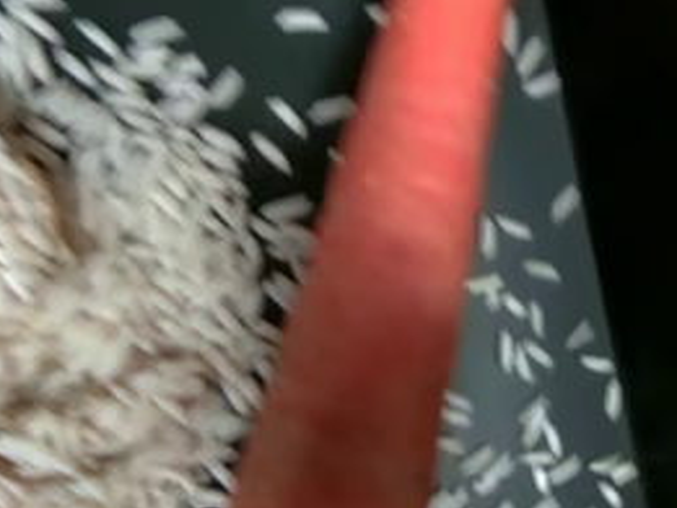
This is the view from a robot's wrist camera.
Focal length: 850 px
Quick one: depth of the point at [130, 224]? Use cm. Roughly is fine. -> Depth: 12 cm.
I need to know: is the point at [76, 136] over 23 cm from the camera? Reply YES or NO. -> NO
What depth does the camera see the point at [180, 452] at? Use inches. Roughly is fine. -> 5 in from the camera.
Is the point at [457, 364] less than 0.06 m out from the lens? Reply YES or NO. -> NO
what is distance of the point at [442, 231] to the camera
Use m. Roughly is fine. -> 0.11 m or so.
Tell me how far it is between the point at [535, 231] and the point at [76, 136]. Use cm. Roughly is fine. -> That's roughly 7 cm.
